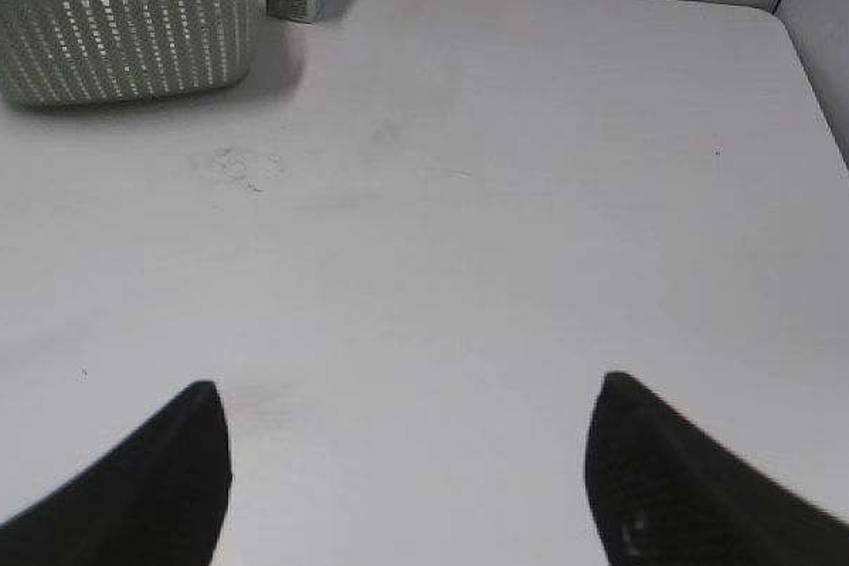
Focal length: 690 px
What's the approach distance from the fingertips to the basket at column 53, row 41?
38.1 cm
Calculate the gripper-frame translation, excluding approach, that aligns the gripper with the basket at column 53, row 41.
left: 22.3 cm and up: 3.2 cm
